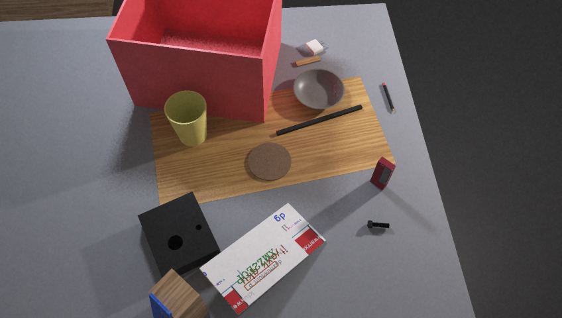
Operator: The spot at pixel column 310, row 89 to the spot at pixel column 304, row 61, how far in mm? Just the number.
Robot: 88
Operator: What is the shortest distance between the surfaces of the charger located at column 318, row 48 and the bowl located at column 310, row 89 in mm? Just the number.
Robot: 64
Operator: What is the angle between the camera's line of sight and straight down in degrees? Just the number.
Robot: 30
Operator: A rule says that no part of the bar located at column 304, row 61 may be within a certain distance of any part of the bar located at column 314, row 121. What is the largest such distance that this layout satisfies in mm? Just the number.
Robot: 162
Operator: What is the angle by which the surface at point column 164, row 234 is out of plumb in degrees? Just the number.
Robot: 90
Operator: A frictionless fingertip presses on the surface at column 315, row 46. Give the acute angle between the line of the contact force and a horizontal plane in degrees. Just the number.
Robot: 89
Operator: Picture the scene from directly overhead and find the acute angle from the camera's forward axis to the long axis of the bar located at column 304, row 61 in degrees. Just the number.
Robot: 69
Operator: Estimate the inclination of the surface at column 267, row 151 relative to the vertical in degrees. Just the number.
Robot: 90
